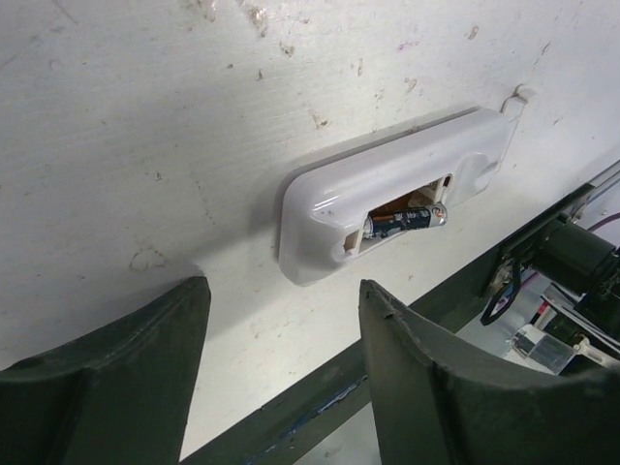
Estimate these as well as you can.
Need to know if the surface at x=264, y=439 is further from the camera than the surface at x=346, y=99.

yes

The surface at x=287, y=201 and the surface at x=102, y=42: distance in m? Number only.

0.076

For this image, determine the depth of the surface at x=83, y=32. Measure in m. Number only.

0.084

which one closer to camera, the surface at x=287, y=201 or the surface at x=258, y=301?

surface at x=287, y=201

Need depth of the surface at x=102, y=42 from the camera. Measure in m. Number only.

0.087

Less than 0.22 m from the camera: is that where the surface at x=65, y=295 is?

yes

how far between the surface at x=65, y=295 and the surface at x=83, y=32
Measure in m. Number only.

0.071

